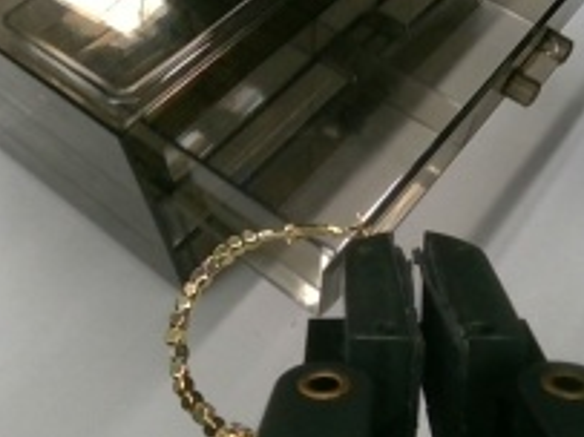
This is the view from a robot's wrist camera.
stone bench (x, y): No stone bench in this image.
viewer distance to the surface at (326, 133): 283 millimetres.
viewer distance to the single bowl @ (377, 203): Not in view.
